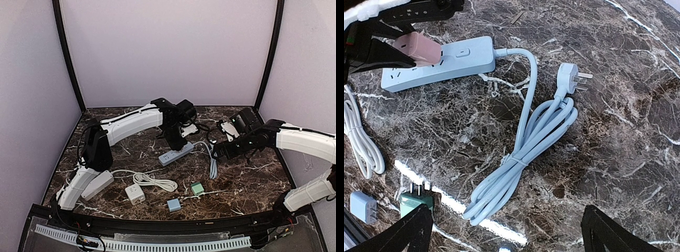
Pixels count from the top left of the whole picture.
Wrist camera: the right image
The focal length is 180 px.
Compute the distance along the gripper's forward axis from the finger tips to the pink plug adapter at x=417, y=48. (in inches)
4.4 inches

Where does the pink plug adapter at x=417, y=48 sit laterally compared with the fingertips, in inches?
3.6 inches to the left

